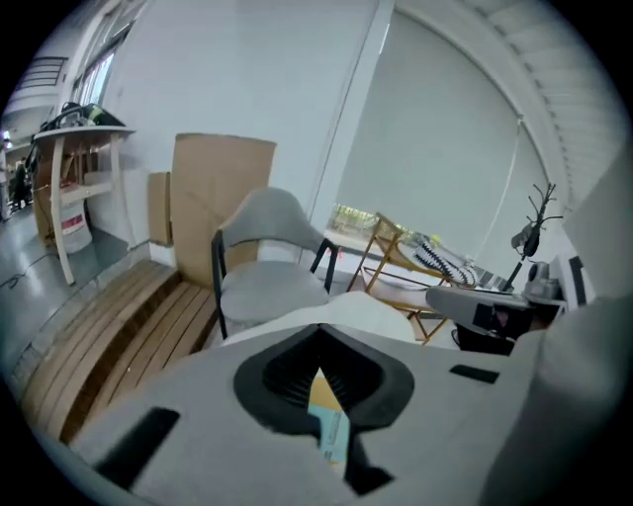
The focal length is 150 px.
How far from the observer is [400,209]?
1032 mm

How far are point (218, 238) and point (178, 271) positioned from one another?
31.01 inches

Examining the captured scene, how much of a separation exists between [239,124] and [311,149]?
422 millimetres

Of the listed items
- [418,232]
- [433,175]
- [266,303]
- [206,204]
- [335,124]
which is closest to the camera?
[266,303]

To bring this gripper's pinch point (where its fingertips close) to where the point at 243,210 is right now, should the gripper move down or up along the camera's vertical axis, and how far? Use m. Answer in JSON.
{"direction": "up", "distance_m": 0.256}

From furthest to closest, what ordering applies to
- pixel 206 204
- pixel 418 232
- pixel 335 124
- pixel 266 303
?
pixel 418 232 → pixel 206 204 → pixel 335 124 → pixel 266 303

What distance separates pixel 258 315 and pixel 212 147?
87.9 centimetres

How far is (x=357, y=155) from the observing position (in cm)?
86.4

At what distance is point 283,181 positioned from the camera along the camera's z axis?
2.484 ft

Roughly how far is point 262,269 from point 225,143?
27.72 inches

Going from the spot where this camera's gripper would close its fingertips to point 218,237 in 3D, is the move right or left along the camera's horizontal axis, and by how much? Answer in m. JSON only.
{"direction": "left", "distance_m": 0.360}

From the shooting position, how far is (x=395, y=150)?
840 mm

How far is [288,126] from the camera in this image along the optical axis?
24.75 inches

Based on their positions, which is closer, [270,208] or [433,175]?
[270,208]

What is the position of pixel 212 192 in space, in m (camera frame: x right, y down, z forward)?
(-0.595, -0.343, 0.717)

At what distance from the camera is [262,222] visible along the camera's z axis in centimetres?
75.9

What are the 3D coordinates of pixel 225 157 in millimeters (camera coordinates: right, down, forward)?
(-490, -508, 647)

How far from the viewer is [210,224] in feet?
2.62

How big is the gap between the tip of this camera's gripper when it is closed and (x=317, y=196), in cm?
75.0

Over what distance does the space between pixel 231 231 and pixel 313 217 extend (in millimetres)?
428

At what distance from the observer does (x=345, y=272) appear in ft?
3.29

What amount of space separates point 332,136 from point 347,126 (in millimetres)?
94

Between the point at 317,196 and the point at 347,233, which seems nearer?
the point at 317,196

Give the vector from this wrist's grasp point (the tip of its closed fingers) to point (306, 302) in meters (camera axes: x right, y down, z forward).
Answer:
(-0.050, 0.154, 0.476)

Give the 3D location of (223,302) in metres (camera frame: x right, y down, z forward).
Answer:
(-0.335, 0.183, 0.470)

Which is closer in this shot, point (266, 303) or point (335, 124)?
point (266, 303)

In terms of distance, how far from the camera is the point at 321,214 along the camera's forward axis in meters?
0.82
